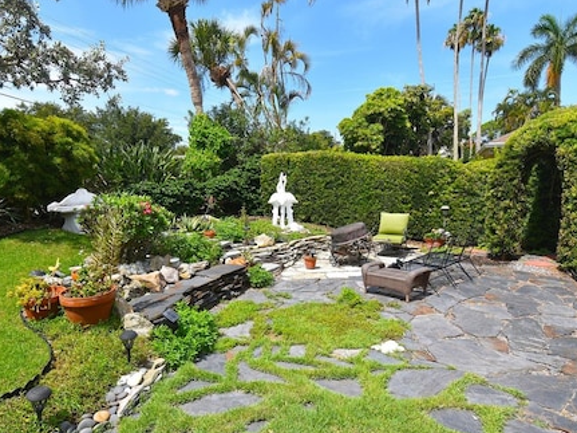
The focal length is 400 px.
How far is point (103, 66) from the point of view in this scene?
8.67m

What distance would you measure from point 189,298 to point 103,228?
1865mm

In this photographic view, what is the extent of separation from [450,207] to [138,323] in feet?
29.4

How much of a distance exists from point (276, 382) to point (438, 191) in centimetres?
861

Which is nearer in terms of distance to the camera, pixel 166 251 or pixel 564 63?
pixel 166 251

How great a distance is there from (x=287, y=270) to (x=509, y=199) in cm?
526

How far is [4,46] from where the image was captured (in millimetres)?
7658

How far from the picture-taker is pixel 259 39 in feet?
72.3

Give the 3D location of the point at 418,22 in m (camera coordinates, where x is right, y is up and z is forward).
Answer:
(7.33, 10.99, 23.45)

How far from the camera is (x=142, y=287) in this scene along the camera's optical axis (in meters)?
5.78

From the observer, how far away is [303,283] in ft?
25.1

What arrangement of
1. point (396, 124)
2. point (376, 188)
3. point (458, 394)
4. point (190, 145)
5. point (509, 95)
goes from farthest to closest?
point (509, 95) > point (396, 124) > point (190, 145) > point (376, 188) > point (458, 394)

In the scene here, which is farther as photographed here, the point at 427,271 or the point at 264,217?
the point at 264,217

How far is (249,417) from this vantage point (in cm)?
333

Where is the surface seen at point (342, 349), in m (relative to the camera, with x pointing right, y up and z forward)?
(0.64, -1.61, 4.82)

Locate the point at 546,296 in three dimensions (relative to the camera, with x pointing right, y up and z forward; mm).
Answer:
(4286, -1346, 6807)

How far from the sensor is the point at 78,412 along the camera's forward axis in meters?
3.28

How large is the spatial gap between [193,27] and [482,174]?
47.2 ft

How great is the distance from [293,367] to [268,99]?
2069 centimetres

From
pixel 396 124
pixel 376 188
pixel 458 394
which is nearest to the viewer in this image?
pixel 458 394

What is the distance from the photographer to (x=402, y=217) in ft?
33.0

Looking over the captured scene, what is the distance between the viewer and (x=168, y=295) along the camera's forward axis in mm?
5439

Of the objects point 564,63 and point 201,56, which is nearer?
point 201,56
